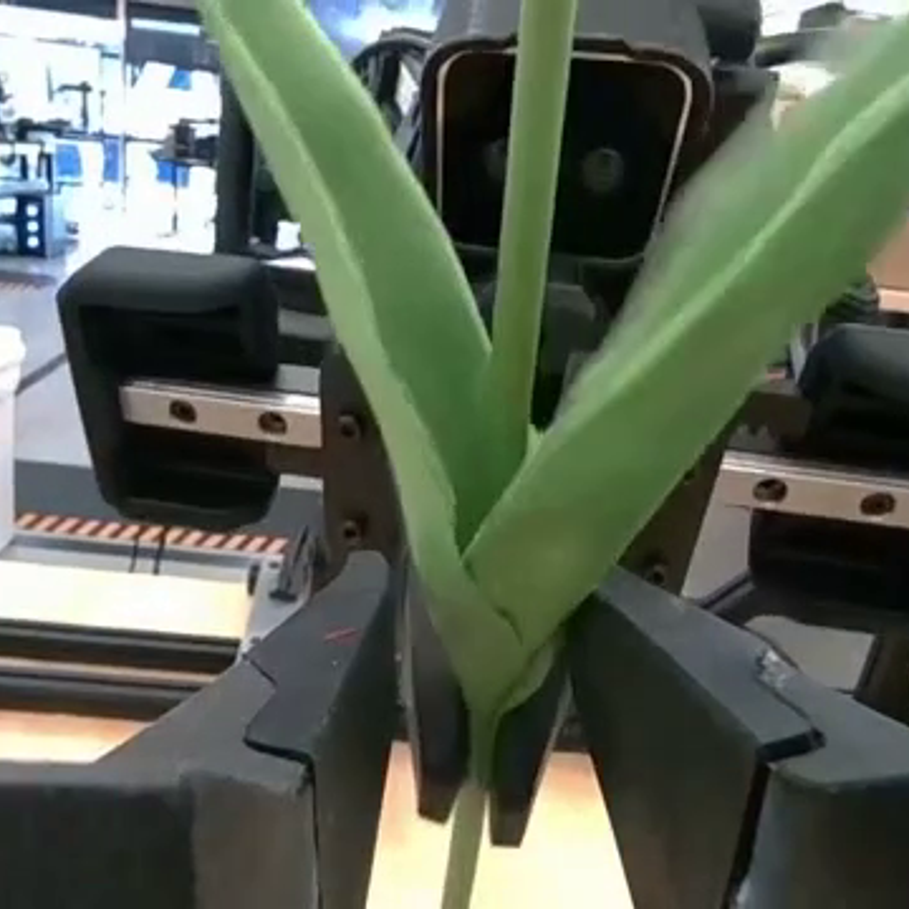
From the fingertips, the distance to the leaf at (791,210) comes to 6.5 centimeters.
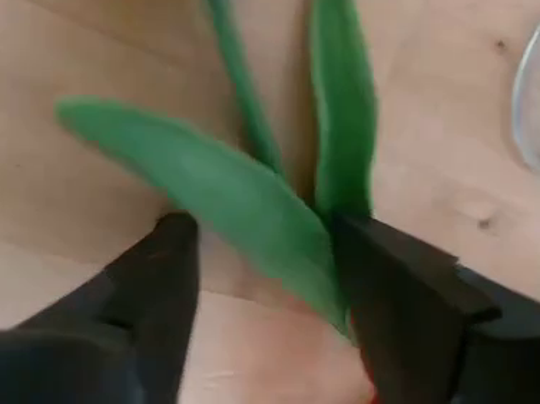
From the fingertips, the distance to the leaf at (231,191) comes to 2.7 centimeters.
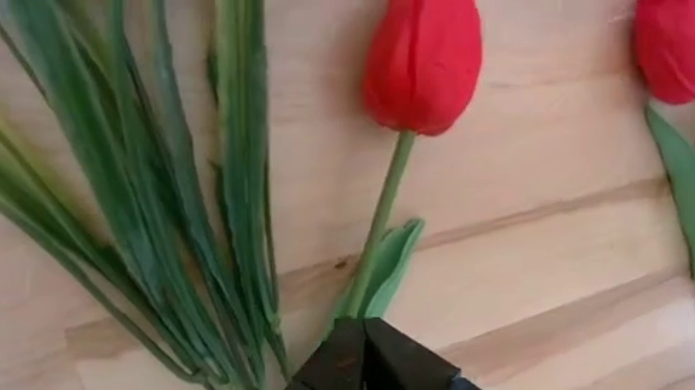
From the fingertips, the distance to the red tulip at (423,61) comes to 8.2 centimeters.
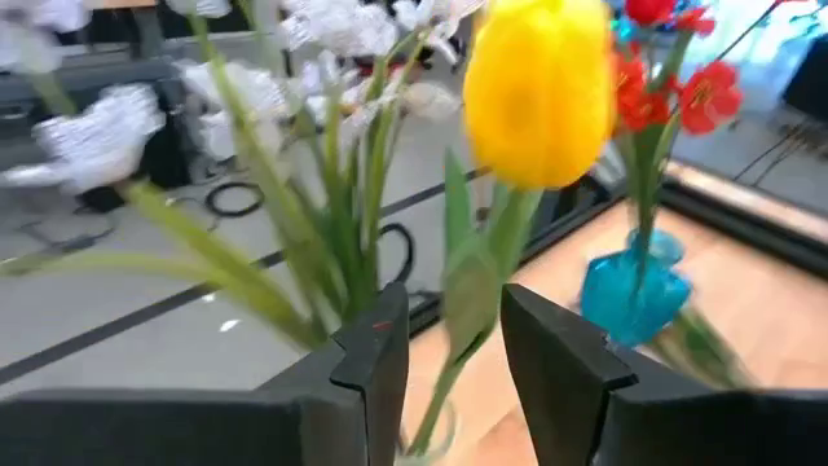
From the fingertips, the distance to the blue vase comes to 32.8 centimeters.
